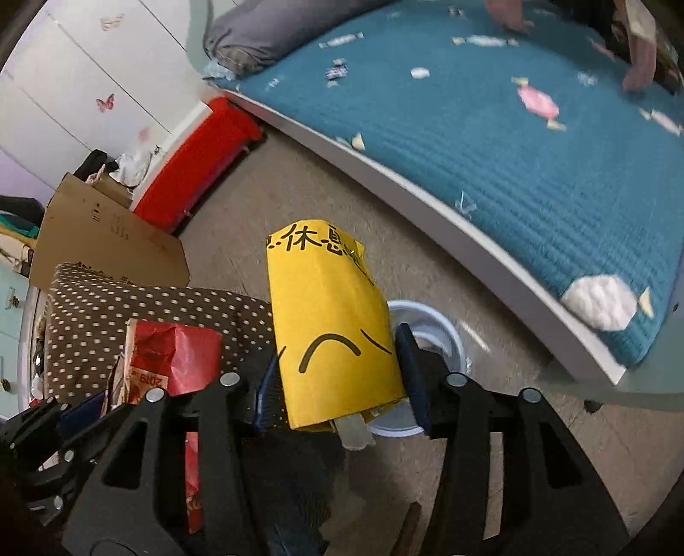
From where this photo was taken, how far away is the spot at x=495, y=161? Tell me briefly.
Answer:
Depth: 298 millimetres.
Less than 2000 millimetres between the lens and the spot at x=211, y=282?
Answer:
Yes
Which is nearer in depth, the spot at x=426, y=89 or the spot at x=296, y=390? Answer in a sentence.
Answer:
I'd say the spot at x=296, y=390.
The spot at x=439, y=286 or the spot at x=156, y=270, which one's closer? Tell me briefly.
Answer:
The spot at x=439, y=286.
